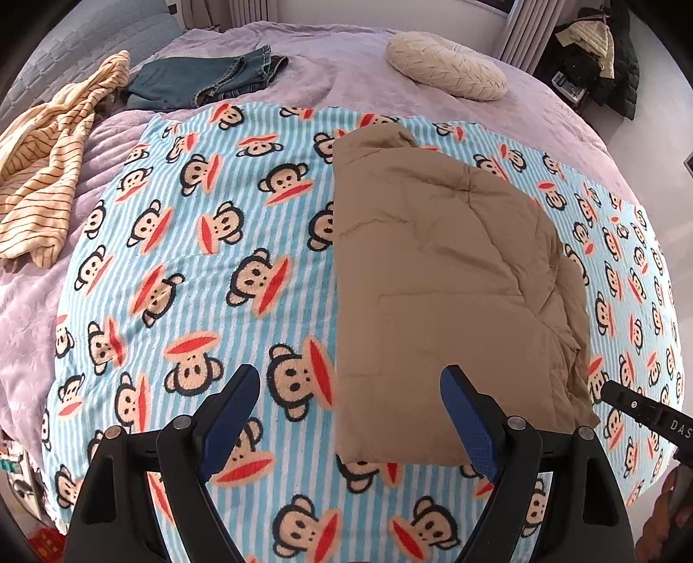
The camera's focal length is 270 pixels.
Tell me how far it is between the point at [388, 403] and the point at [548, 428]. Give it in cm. Estimated: 14.3 centimetres.
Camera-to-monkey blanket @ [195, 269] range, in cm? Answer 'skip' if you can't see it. The monkey blanket @ [195, 269] sits about 29.4 centimetres away.
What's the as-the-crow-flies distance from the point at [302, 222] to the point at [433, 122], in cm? Around 36.2 centimetres.
